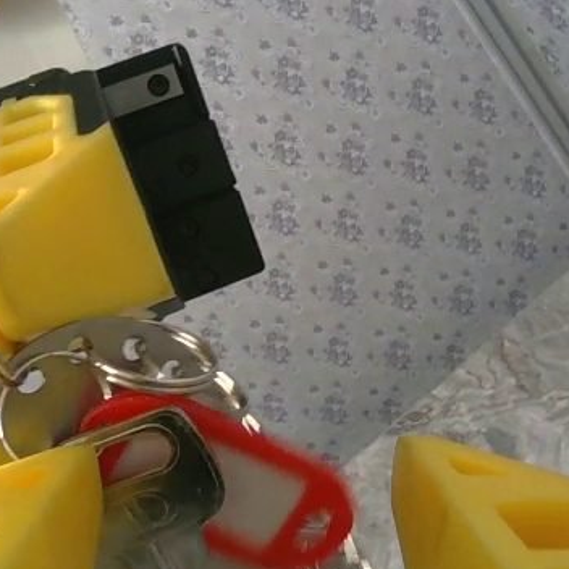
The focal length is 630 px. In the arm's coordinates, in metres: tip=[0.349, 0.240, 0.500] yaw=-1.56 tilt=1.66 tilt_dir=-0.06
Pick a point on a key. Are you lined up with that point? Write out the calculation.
Key: at (261, 497)
Spot straight below the gripper: (300, 528)
Offset right in the picture ≈ -0.003 m
Offset up in the picture ≈ 0.005 m
Picture right, in the arm's axes = (cos(yaw), sin(yaw)) = (cos(-1.56), sin(-1.56)) = (0.011, -1.000)
Picture up, in the arm's axes = (-sin(yaw), cos(yaw)) = (1.000, 0.011)
Move = offset right · picture right + offset up · picture up = -0.003 · (0.011, -1.000) + 0.005 · (1.000, 0.011) = (0.005, 0.003) m
Goal = tip + move = (0.349, 0.240) + (0.005, 0.003) = (0.354, 0.243) m
Distance to move = √(0.005² + 0.003²) = 0.006 m
Lined up (within 0.02 m)? 0.006 < 0.02, so yes
